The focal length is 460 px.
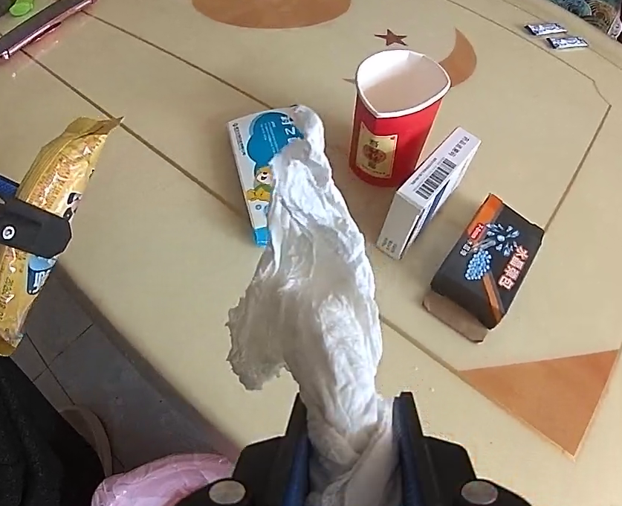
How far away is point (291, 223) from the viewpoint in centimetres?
12.3

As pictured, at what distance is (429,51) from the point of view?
1.531ft

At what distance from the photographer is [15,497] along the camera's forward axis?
31.8 cm

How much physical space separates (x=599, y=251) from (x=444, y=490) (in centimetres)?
33.9

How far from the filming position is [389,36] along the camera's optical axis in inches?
18.86

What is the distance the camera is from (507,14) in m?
0.553

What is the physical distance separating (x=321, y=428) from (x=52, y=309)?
2.809ft

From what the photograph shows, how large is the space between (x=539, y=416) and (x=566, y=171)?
24.2 cm

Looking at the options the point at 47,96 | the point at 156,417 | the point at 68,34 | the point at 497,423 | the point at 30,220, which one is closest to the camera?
the point at 30,220

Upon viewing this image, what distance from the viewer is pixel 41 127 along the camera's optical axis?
380mm

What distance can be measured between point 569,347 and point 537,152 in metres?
0.197

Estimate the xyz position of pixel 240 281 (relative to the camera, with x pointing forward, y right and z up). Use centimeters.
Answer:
(29.8, -4.7, -1.8)

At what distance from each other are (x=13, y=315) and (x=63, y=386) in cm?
67.0

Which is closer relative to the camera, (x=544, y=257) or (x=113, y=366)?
(x=544, y=257)

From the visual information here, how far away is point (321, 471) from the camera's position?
96mm

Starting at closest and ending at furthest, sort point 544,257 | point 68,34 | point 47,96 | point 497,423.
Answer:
point 497,423 → point 544,257 → point 47,96 → point 68,34

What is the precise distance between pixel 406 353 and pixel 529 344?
89 millimetres

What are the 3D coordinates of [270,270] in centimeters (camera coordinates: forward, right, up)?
(12.2, -1.1, -0.5)

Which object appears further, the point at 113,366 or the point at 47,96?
the point at 113,366

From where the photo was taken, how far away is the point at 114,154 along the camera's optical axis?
0.359 m

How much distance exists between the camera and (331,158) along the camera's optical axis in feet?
1.186

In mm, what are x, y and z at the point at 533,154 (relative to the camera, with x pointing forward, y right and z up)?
(386, 206, 96)

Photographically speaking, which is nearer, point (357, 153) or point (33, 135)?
point (357, 153)
